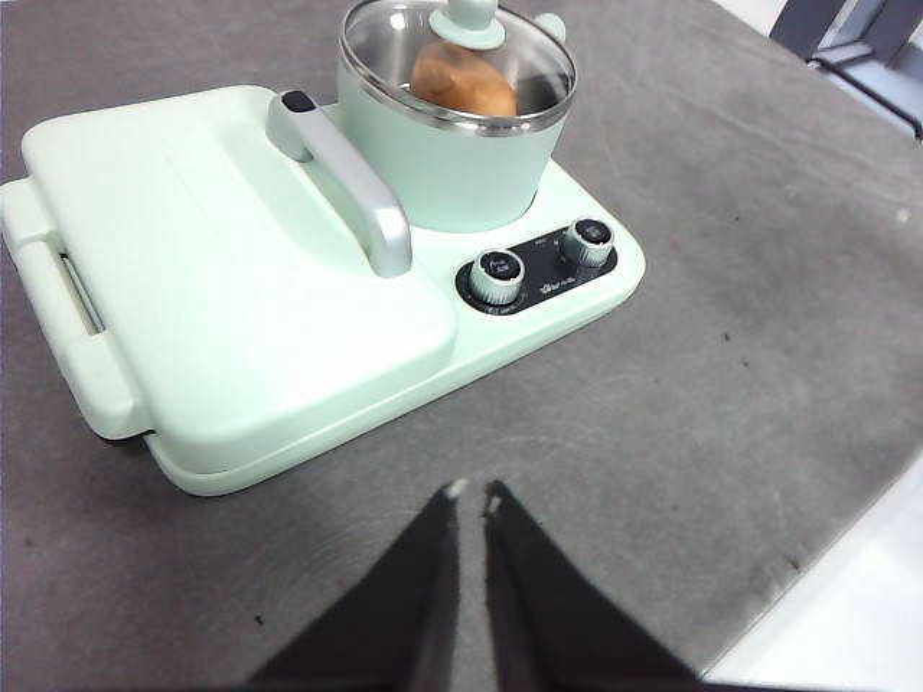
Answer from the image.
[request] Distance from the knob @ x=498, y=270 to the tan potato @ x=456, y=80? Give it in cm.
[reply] 12.6 cm
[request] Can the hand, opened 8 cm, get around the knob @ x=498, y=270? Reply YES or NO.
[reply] YES
